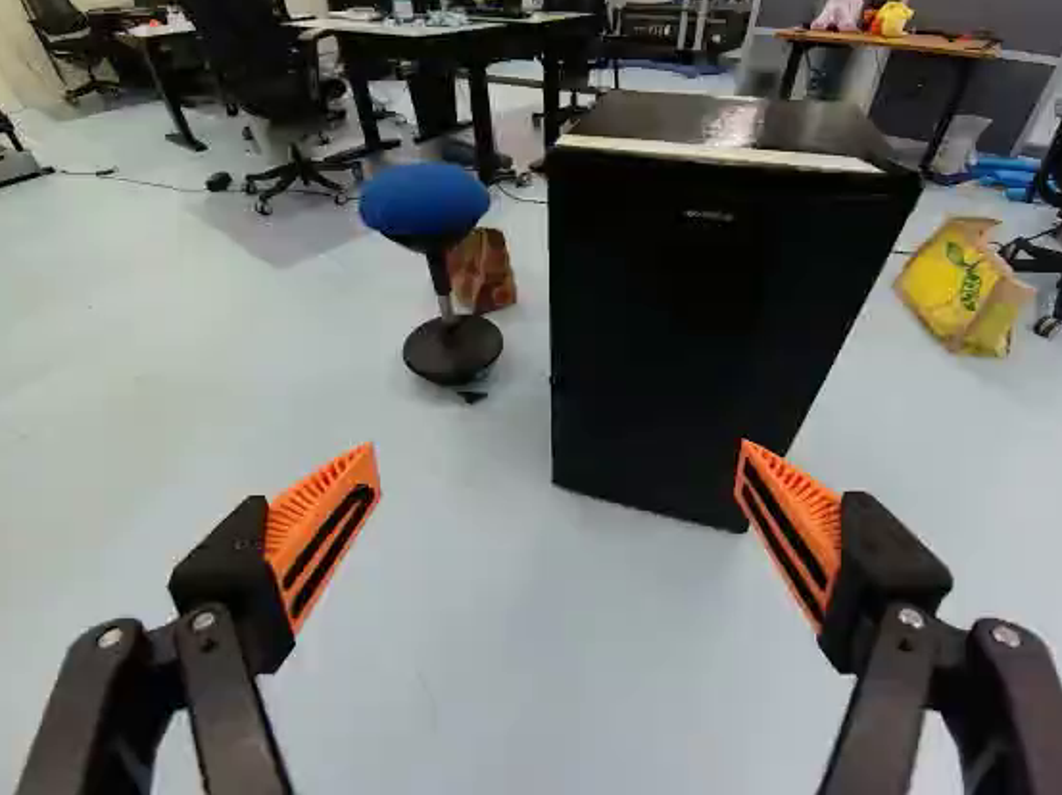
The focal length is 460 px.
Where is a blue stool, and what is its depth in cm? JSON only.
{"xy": [425, 208], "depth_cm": 101.6}
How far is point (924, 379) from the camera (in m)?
1.367
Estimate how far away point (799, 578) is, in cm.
13.4
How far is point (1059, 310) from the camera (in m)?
1.537
